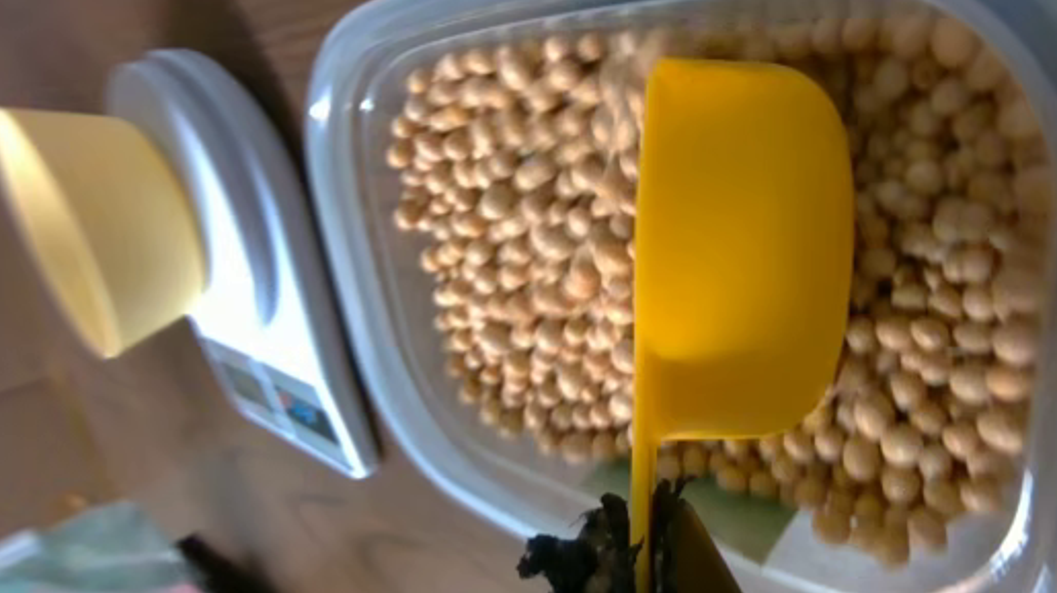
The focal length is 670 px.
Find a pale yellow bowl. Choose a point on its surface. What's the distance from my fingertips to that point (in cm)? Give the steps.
Where the fingertips would meet: pixel (620, 563), depth ~ 9.5 cm
Pale yellow bowl: pixel (87, 179), depth ~ 27.0 cm
Ahead = object depth - fingertip depth = 27.0 - 9.5 = 17.5 cm
Right of the fingertips ~ -21.9 cm
Down from the fingertips ~ -9.2 cm
Total distance = sqrt(ahead**2 + right**2 + down**2) = sqrt(17.5**2 + (-21.9)**2 + (-9.2)**2) = 29.5 cm
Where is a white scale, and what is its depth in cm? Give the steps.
Location: (265, 321)
Edges: (165, 49), (332, 466)
Apparent size = sqrt((332 - 165)**2 + (466 - 49)**2) = 449 px
Actual size ~ 22.4 cm
Distance from the camera = focal length * actual size / apparent size = 670 * 22.4 / 449 = 33.4 cm
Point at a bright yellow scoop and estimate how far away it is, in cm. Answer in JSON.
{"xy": [744, 189], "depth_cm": 9.7}
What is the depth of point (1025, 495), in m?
0.096
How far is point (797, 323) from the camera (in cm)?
10.0
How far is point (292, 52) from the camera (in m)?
0.278
